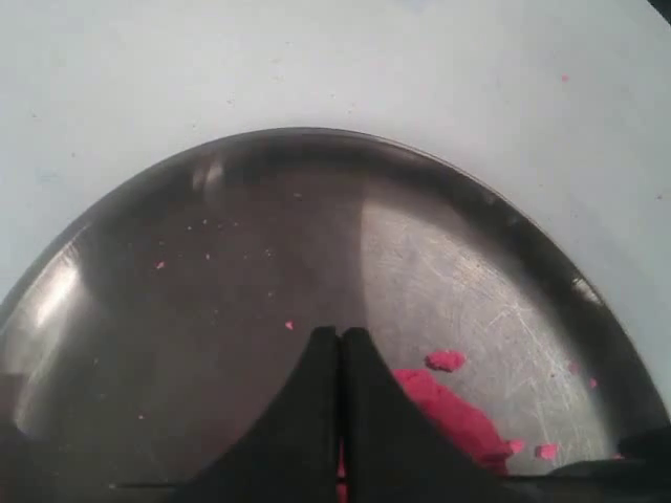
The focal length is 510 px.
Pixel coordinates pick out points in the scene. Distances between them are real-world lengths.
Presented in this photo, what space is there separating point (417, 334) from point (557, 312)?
78 millimetres

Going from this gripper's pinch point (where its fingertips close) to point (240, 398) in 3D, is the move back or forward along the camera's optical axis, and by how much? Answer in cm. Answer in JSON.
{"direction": "forward", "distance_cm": 4.3}

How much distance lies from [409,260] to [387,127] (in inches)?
2.97

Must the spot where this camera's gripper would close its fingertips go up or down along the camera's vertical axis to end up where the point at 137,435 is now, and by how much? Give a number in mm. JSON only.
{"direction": "down", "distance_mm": 26}

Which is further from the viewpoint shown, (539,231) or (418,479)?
(539,231)

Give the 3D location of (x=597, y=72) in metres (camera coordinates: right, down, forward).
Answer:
(0.199, -0.118, 0.395)

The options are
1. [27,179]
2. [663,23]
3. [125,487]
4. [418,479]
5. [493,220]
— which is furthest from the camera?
[663,23]

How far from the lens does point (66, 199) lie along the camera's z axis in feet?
0.558

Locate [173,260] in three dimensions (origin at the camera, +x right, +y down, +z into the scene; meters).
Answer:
(-0.054, 0.011, 0.172)

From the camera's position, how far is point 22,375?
0.134 m

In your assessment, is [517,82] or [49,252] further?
[517,82]

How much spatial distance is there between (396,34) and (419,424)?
0.267 metres

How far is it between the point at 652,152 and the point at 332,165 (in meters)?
0.277

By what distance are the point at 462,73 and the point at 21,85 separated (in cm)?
23.3

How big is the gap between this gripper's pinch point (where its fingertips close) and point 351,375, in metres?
0.028

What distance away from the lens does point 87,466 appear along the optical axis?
137mm

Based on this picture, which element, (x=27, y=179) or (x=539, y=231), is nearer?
(x=27, y=179)

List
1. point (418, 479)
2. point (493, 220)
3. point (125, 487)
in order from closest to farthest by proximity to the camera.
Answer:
point (418, 479), point (125, 487), point (493, 220)

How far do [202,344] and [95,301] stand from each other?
34 millimetres

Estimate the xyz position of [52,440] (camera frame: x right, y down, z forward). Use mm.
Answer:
(-73, 55, 135)

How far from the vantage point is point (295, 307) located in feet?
0.611

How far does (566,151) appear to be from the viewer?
1.059 feet

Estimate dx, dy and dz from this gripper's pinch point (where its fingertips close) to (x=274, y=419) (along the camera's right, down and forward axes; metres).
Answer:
(-0.011, -0.003, -0.041)

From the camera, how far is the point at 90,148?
0.183m

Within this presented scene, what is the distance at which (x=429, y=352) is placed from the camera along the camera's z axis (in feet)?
0.665

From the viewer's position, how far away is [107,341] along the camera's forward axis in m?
0.152

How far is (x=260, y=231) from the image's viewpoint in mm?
194
